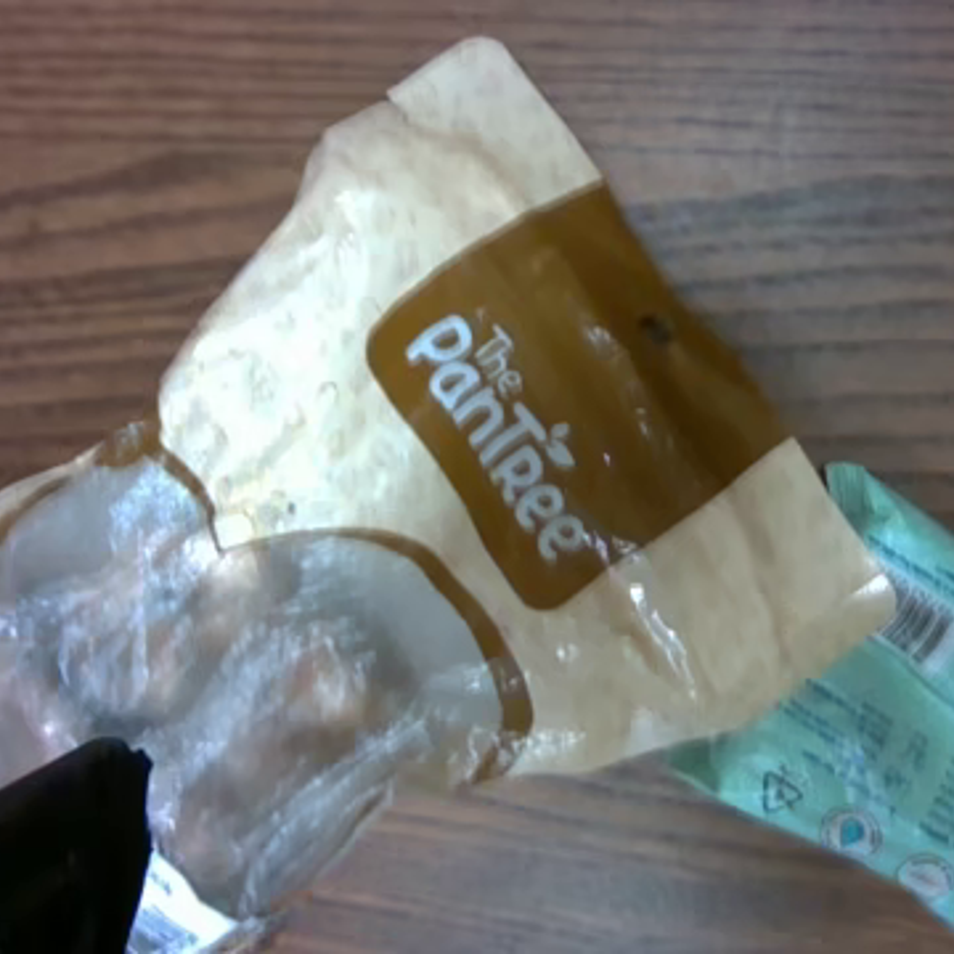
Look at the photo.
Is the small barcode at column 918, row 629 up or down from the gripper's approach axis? down
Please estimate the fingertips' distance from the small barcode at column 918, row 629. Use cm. 10.9
